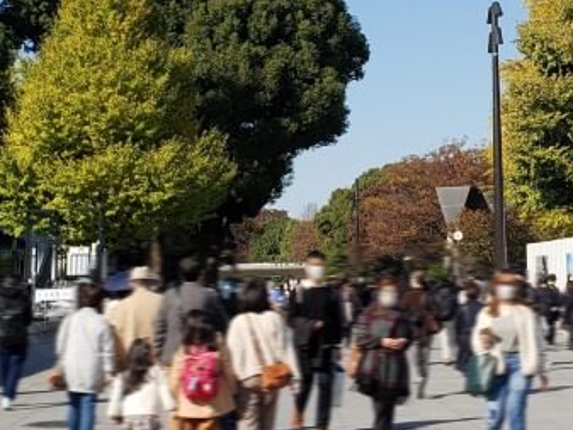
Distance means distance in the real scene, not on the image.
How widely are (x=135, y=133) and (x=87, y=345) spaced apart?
33303 mm

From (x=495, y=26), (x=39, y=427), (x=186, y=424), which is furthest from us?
(x=495, y=26)

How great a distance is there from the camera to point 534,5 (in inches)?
1635

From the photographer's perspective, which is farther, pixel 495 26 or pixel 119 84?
pixel 119 84

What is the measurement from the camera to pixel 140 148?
1740 inches

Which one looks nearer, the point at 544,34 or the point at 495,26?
the point at 495,26

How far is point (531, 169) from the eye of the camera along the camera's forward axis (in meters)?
38.6

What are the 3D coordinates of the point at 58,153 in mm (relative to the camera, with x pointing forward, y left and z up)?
(44307, 7925, 2134)

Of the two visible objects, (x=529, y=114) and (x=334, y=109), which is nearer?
(x=529, y=114)

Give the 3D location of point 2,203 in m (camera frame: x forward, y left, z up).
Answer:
(46.03, 10.24, 0.43)

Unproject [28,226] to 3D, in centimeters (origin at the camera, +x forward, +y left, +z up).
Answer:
(4380, 887, -41)

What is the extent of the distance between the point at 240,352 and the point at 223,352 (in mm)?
131

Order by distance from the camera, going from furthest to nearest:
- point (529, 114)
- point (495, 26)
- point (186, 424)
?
point (529, 114)
point (495, 26)
point (186, 424)

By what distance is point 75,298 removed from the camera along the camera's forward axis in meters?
11.1

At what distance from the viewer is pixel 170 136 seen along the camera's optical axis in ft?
149

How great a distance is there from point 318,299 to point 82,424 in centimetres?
254

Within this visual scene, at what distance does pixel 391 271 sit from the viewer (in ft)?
41.6

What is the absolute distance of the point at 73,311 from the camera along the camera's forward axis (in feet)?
36.5

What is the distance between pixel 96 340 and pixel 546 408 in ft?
20.0

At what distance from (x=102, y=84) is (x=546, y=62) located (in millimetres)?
15182

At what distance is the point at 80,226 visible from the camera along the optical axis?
1747 inches

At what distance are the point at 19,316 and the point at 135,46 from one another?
31226 millimetres

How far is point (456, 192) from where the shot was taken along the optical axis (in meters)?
34.9
